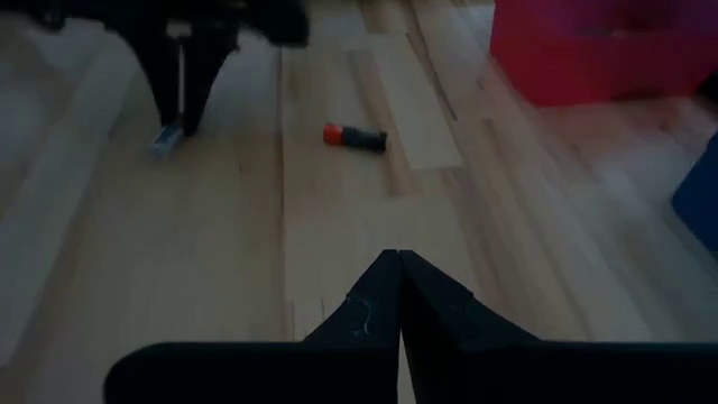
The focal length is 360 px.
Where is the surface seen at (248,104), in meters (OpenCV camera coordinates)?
(-0.099, -0.086, 0.315)

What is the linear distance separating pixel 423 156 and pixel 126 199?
0.703 feet

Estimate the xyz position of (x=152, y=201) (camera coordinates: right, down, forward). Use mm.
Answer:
(-144, -1, 247)

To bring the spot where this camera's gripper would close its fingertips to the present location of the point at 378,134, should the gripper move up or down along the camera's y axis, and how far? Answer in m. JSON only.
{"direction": "up", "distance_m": 0.071}

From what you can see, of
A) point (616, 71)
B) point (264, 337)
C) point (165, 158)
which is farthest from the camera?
point (616, 71)

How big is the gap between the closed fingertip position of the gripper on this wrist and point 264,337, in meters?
0.12

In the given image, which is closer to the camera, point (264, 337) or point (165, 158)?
point (264, 337)

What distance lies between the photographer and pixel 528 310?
0.666ft

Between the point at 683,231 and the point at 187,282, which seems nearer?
the point at 187,282

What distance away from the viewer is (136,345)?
0.617 ft

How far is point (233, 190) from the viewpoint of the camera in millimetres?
255

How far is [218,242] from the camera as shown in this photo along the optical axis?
0.748 ft

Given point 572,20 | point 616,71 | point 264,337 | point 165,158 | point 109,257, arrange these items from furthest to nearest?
point 572,20, point 616,71, point 165,158, point 109,257, point 264,337

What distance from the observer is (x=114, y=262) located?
0.22 m

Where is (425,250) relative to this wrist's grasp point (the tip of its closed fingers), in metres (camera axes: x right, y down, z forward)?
(0.029, 0.011, 0.117)

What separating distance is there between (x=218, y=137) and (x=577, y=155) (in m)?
0.28

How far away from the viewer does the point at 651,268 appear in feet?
0.72

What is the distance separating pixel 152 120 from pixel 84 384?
0.671 feet

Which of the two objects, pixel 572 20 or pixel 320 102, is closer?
pixel 320 102

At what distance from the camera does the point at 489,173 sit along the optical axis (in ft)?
0.88

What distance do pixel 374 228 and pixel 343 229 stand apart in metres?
0.02

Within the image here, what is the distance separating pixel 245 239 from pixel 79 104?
0.22m

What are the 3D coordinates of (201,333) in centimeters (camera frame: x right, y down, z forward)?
(-8.6, 6.9, 19.2)

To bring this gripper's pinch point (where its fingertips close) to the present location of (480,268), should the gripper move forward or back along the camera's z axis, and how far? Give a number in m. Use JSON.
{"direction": "forward", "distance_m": 0.110}

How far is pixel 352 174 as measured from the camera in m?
0.27

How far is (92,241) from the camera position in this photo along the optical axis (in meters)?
0.23

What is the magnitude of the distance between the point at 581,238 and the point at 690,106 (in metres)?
0.21
